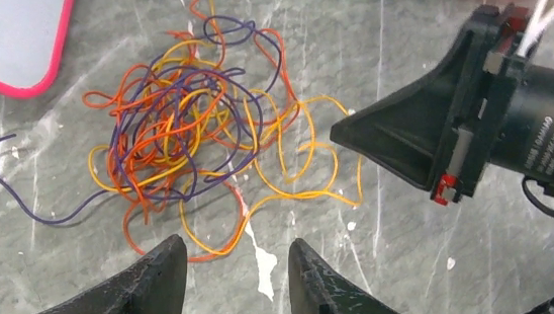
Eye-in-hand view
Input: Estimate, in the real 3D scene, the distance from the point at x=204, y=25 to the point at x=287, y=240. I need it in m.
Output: Measured in 3D, the distance from the point at x=204, y=25 to the point at x=287, y=240 is 0.173 meters.
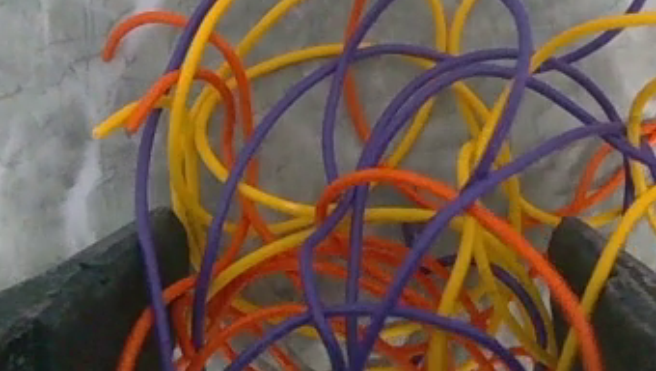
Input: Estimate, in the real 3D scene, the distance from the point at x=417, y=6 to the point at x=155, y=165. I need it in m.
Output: Measured in 3D, the distance from the point at x=417, y=6 to the point at x=155, y=165 is 0.056 meters.
